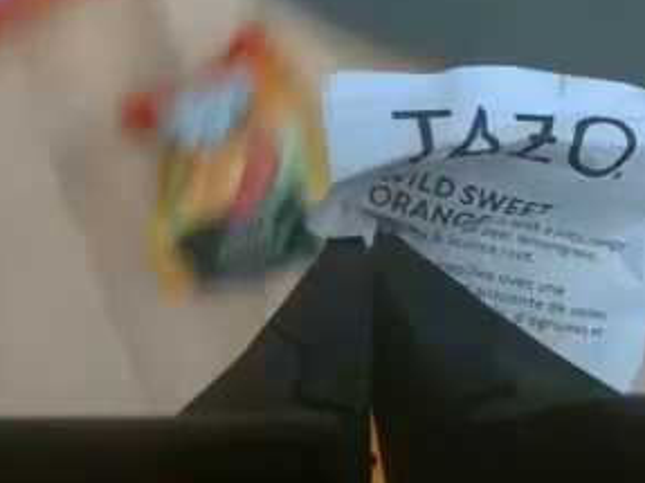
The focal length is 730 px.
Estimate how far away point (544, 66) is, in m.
0.223
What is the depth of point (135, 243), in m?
0.228
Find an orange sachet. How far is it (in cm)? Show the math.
Location: (223, 185)
Opposite edges: (211, 66), (253, 277)
Size in pixels = sqrt((253 - 211)^2 + (277 - 66)^2) = 215 px
Real size ≈ 6.5 cm
Distance = focal length * real size / size in pixels = 730 * 6.5 / 215 = 22.1 cm
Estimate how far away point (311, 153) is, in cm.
22.4
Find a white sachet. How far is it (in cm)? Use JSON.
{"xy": [538, 192], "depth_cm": 10.0}
